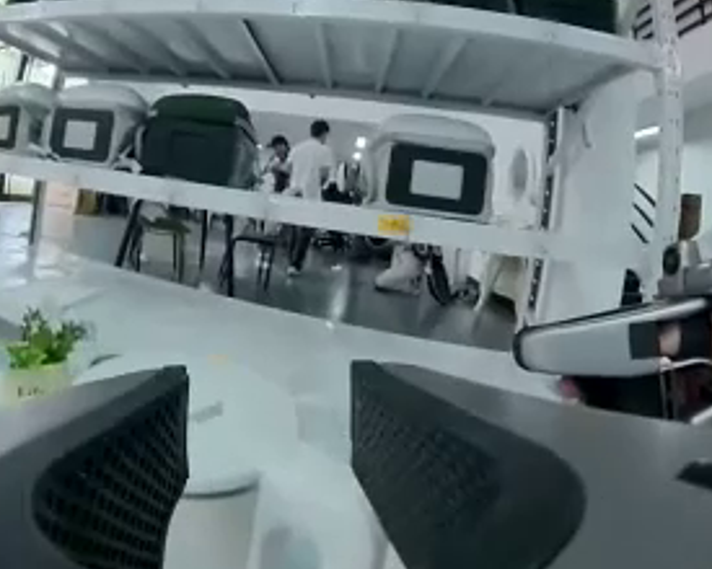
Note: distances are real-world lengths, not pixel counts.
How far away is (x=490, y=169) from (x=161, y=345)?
0.877 metres

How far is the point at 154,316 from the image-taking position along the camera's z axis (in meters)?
1.017

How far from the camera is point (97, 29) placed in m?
0.775

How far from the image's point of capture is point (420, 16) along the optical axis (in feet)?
2.128

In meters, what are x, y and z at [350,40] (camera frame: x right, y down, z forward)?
(0.008, -0.586, 0.829)

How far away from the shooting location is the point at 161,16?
0.653m

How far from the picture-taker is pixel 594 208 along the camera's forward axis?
1192 millimetres

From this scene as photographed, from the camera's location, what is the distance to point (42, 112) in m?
0.831

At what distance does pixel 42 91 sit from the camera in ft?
2.694

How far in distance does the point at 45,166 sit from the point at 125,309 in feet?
1.532

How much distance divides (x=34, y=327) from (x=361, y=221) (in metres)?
0.587

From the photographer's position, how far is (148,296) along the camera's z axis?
117.6cm

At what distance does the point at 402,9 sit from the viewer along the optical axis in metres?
0.644

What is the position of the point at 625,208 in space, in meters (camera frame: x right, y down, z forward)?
(0.883, -0.198, 1.189)

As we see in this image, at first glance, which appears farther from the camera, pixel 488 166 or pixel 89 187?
pixel 488 166

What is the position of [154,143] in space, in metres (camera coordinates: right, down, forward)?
(-0.514, -0.345, 0.861)

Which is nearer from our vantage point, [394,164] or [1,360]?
[1,360]

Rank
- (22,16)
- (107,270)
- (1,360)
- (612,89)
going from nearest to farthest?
1. (1,360)
2. (22,16)
3. (612,89)
4. (107,270)

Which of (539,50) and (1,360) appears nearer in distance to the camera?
(1,360)

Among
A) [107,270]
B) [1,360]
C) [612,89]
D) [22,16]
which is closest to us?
[1,360]

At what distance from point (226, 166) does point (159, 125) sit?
21.4 cm

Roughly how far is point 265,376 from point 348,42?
2.695ft

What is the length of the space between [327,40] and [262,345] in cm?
81.5
